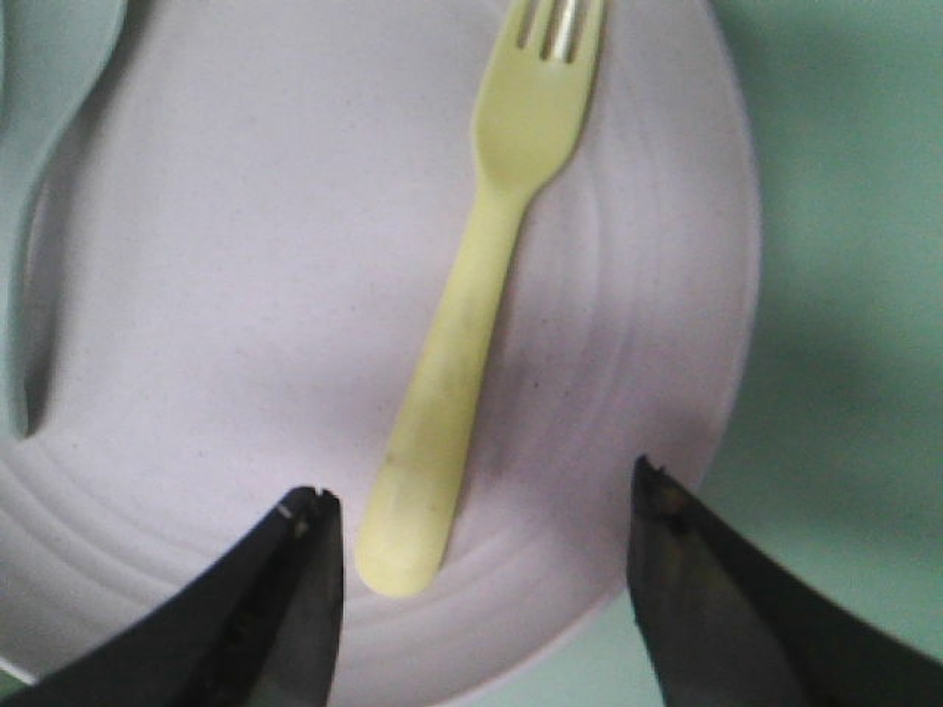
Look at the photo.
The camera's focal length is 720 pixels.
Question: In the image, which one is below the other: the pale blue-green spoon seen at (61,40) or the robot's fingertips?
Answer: In the image, the robot's fingertips are below the pale blue-green spoon seen at (61,40).

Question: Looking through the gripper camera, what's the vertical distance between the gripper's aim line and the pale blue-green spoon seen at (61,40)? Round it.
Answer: Just 8 cm up.

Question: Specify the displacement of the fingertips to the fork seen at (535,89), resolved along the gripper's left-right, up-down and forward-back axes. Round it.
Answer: To get to the fork seen at (535,89): 1 cm right, 7 cm up and 8 cm forward.

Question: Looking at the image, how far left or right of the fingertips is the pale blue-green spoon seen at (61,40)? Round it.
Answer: 10 cm left, roughly.

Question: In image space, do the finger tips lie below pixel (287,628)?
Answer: No.

